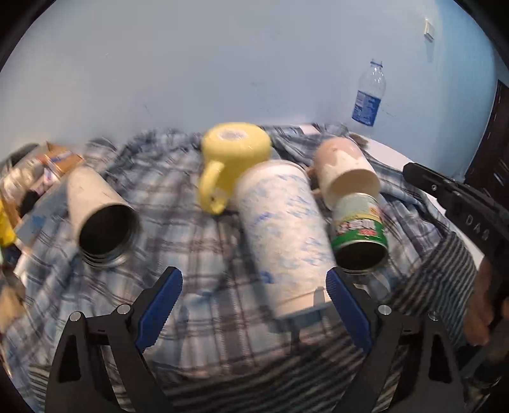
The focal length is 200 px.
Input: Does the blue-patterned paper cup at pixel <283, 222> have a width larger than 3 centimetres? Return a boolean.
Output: true
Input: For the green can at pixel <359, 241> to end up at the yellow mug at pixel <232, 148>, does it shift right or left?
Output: left
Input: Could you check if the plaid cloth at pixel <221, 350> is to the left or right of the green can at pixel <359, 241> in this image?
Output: left
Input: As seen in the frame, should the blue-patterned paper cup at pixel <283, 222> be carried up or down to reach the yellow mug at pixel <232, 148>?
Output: up
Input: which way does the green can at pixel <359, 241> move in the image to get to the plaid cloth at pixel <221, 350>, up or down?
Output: down
